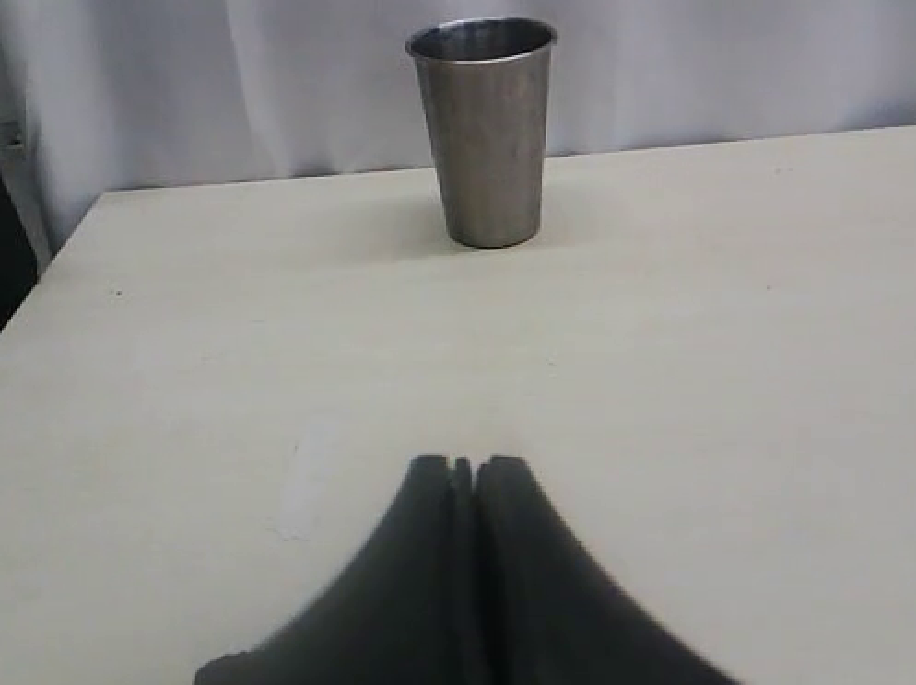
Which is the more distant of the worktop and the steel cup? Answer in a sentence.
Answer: The steel cup, it's more distant.
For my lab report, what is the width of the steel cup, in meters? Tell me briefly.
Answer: Best guess: 0.071 m.
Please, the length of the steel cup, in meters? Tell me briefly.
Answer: Maybe 0.143 m.
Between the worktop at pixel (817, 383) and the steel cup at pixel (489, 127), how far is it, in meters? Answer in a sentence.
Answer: That's roughly 0.231 m.
